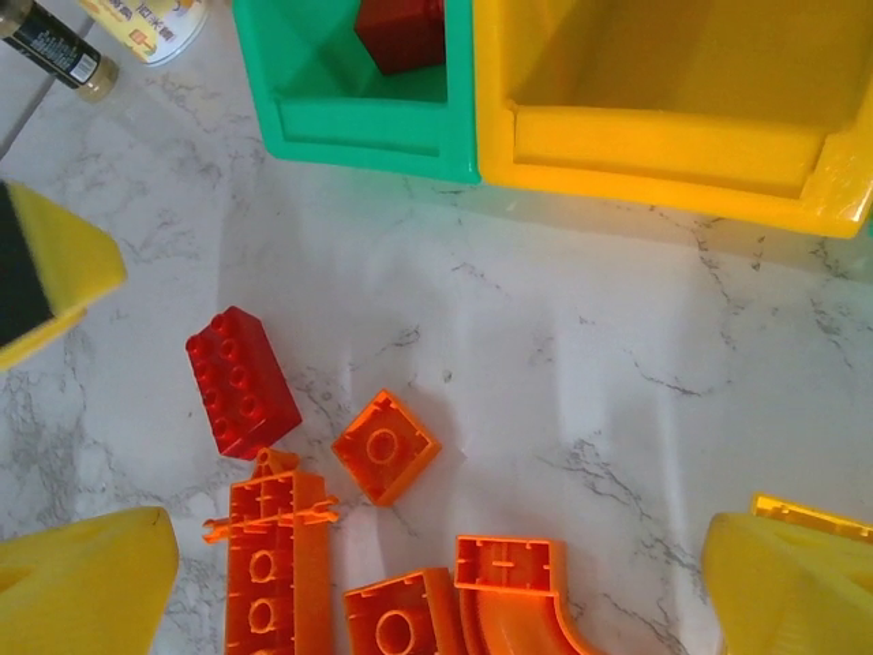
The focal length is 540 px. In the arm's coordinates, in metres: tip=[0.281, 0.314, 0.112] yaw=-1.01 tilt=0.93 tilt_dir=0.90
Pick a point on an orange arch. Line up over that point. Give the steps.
Orange arch: at (512, 606)
Going straight down, the gripper lands at: (550, 555)
Error right in the image ≈ -0.014 m
Error up in the image ≈ -0.015 m
Image right, in the arm's axes = (cos(yaw), sin(yaw)) = (cos(-1.01), sin(-1.01)) = (0.532, -0.847)
Image up, in the arm's axes = (-sin(yaw), cos(yaw)) = (0.847, 0.532)
Move = error right * image right + error up * image up = -0.014 * (0.532, -0.847) + (-0.015) * (0.847, 0.532) = (-0.020, 0.004) m
Goal = tip + move = (0.281, 0.314) + (-0.020, 0.004) = (0.261, 0.318) m
Length of the move = sqrt((-0.020)^2 + 0.004^2) = 0.02040 m
Already lined up (within 0.02 m)? 0.02040 >= 0.02, so no
